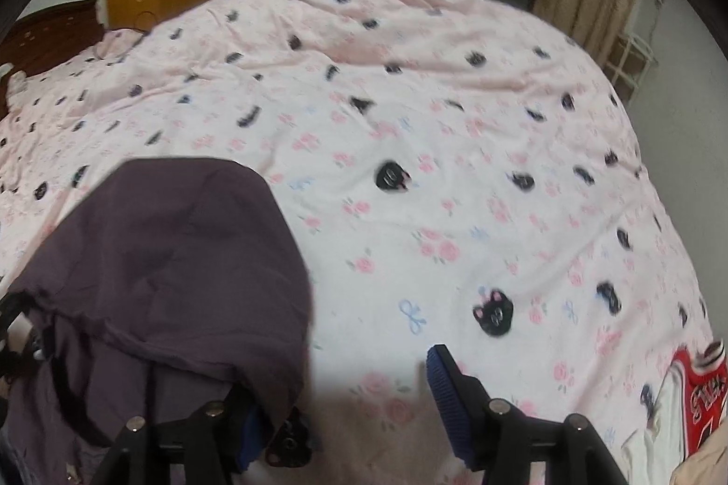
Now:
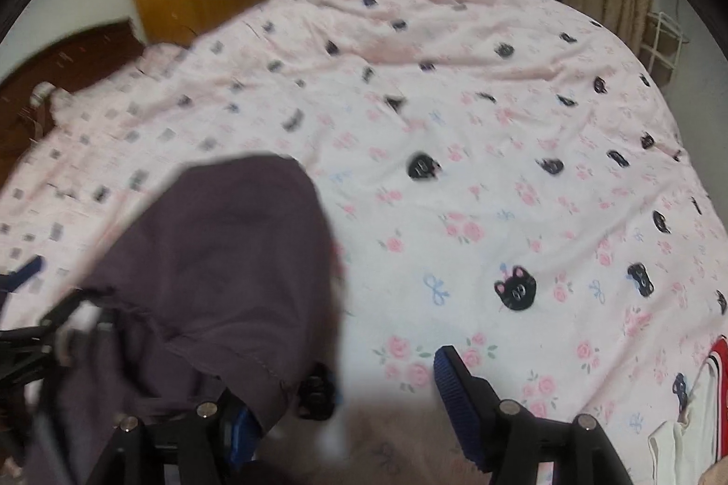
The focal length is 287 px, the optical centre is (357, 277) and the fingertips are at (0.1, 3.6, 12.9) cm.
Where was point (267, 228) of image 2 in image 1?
[223, 236]
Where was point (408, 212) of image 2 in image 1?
[378, 228]
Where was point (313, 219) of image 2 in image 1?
[276, 230]
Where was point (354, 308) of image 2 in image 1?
[324, 340]
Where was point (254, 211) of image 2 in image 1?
[206, 216]
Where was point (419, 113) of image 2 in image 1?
[388, 117]
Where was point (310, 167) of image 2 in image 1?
[266, 171]
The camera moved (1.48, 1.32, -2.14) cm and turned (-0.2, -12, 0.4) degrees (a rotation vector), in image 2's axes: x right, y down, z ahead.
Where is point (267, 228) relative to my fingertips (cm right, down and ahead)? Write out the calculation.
Same point in image 1: (223, 236)
Lens distortion: too large to triangulate
Depth: about 16.2 cm
Right of the camera: about -5.3 cm
Down from the camera: about -2.9 cm
From the fingertips = (right, down, depth) - fingertips = (-5.3, -2.9, 16.2) - (0.1, 3.6, 12.9) = (-5.4, -6.5, 3.3) cm
If I closed now, would that point be between the fingertips? no
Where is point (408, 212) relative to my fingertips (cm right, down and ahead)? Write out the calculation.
Same point in image 1: (378, 228)
Lens distortion: small
Without the rotation = (378, 228) rotated by (0.2, 12, -0.4) degrees = (440, 225)
Shift in x = 440 - 408 = 32 px
Pixels from centre = 440 - 357 = 83 px
Depth = (focal length * move right - pixels from centre * move ahead) / shift = (287 * 1.48 - 83 * (-2.14)) / 32 = (424.76 - (-177.62)) / 32 = 602.38 / 32 = 18.8 cm
Right of the camera = (x - centre x) * depth / focal length = (408 - 357) * 18.8 / 287 = 3.3 cm
Down from the camera = (y - centre y) * depth / focal length = (212 - 277) * 18.8 / 287 = -4.3 cm
From the fingertips = (right, down, depth) - fingertips = (3.3, -4.3, 18.8) - (0.1, 3.6, 12.9) = (3.2, -7.9, 5.9) cm
If I closed now, would that point be between the fingertips? no
